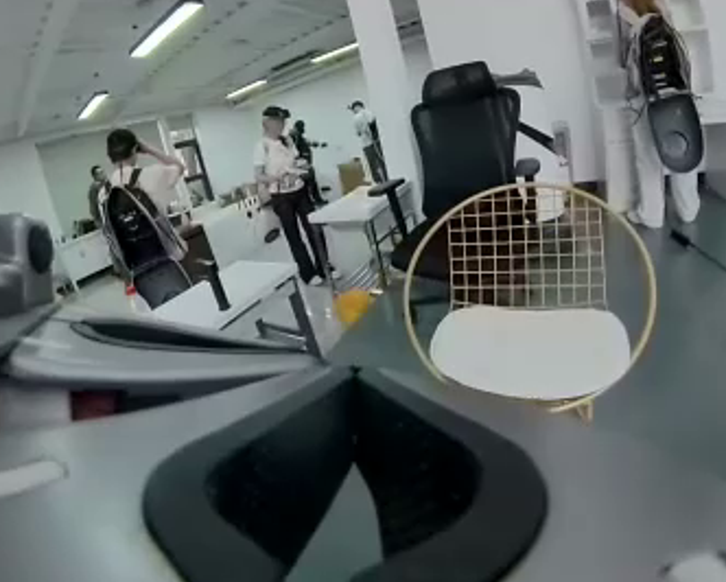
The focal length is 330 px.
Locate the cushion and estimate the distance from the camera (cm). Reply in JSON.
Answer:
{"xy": [530, 353], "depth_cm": 64.2}

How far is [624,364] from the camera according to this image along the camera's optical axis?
51.5cm

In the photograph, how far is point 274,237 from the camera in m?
4.579

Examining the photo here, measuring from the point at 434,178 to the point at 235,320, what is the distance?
105.6 centimetres

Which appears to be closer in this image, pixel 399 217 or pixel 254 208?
pixel 399 217

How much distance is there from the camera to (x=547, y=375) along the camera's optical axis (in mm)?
575

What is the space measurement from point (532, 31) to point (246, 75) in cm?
481.9

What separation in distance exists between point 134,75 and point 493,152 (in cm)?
495.8

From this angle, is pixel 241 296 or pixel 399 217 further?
pixel 399 217

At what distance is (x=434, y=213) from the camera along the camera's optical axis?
1515mm

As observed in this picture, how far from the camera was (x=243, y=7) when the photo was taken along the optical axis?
2538 millimetres

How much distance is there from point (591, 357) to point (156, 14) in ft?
12.891

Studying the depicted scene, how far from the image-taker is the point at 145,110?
4.378 m

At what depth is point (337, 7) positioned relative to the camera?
314.9 cm

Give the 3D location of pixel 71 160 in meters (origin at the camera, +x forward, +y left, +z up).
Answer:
(4.119, 4.914, 1.905)

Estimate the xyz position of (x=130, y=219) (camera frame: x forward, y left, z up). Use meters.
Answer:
(1.504, 1.235, 0.324)

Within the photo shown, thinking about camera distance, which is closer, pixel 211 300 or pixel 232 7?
pixel 211 300

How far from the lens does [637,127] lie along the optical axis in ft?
4.985
